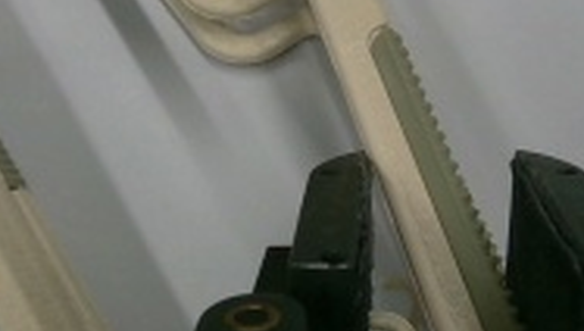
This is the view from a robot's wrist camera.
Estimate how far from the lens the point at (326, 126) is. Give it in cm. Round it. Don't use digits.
fourteen centimetres
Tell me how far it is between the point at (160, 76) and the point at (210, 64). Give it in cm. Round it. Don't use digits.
one centimetre
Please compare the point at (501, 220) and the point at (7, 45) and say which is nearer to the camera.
the point at (501, 220)
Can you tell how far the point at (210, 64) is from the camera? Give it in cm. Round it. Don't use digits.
fifteen centimetres
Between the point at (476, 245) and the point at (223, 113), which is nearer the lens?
the point at (476, 245)
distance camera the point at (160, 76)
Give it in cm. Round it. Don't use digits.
fifteen centimetres
